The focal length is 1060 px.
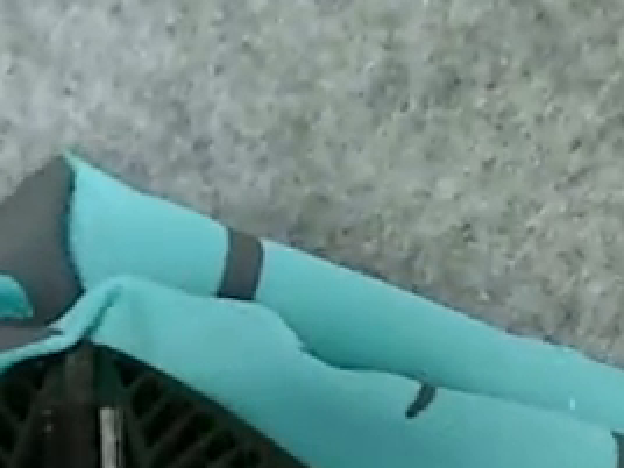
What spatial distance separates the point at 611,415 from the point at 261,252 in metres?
0.051

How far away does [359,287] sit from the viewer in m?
0.132

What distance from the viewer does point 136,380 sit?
117 mm

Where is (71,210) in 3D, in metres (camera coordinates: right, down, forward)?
(-0.027, -0.003, 0.119)

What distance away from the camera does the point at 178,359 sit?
122 millimetres

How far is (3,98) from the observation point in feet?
0.384

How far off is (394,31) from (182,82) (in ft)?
0.088

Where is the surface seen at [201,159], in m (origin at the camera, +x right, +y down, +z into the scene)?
(-0.013, -0.009, 0.127)

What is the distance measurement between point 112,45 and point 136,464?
0.155 ft

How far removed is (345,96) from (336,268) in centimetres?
2.1

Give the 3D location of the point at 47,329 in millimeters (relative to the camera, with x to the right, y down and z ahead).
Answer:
(-30, 11, 118)

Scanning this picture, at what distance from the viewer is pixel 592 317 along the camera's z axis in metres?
0.152

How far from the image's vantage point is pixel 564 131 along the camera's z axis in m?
0.142

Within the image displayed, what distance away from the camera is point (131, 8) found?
0.120m

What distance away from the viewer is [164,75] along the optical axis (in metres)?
0.123

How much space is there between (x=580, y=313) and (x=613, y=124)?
0.026 m

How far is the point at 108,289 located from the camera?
11.9cm
